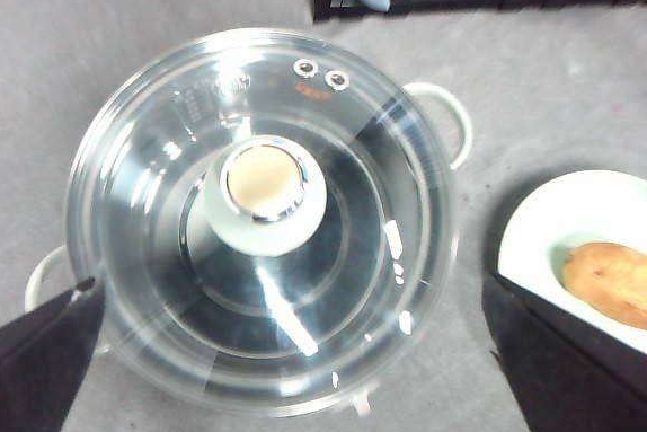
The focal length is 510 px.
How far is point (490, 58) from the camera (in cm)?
52.1
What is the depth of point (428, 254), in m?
0.333
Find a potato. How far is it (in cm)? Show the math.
Location: (605, 273)
Opposite edges: (604, 243), (604, 314)
Apparent size = 314 - 243 = 71 px
Actual size: about 5.8 cm
Distance = focal length * actual size / apparent size = 510 * 5.8 / 71 = 41.7 cm
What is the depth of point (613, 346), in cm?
8.2
